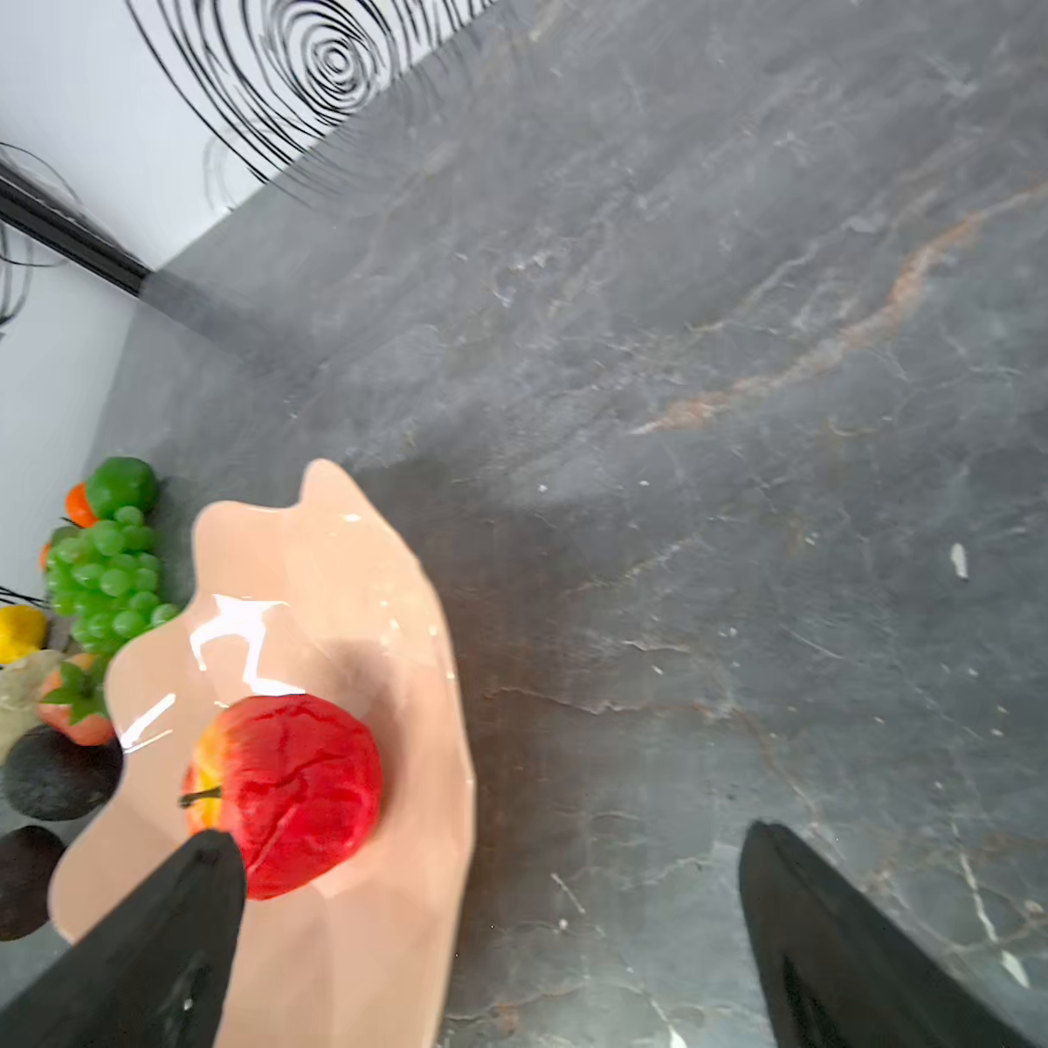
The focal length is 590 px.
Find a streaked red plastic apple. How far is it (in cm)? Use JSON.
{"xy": [283, 773], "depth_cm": 21.3}
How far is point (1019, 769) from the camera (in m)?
0.141
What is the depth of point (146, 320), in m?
0.681
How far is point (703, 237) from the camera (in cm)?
24.2
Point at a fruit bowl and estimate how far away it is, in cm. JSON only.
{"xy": [312, 613], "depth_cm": 29.6}
